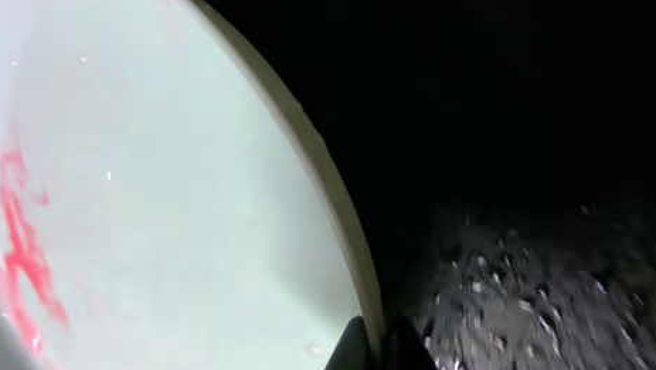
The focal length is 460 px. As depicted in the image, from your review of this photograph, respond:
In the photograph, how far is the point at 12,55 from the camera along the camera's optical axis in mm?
140

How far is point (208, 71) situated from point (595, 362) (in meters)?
0.12

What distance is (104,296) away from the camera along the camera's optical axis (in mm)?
145

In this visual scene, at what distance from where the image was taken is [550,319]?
0.12 metres

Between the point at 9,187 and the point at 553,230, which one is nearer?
the point at 553,230

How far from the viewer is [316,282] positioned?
10.8 centimetres

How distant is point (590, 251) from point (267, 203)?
82 millimetres

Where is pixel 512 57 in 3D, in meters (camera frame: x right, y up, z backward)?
(0.048, 0.033, -0.115)

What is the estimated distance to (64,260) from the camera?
0.15 metres

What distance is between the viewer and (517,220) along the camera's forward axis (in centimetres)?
11.9

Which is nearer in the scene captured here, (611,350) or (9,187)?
(611,350)

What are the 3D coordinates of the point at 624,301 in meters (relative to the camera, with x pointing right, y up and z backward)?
(0.075, -0.030, -0.110)

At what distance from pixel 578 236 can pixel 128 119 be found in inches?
4.76

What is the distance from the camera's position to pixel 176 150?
12.0cm

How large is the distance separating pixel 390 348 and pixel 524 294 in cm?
5.9

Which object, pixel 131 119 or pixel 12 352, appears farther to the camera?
pixel 12 352

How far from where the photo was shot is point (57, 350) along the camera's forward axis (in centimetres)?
16.0
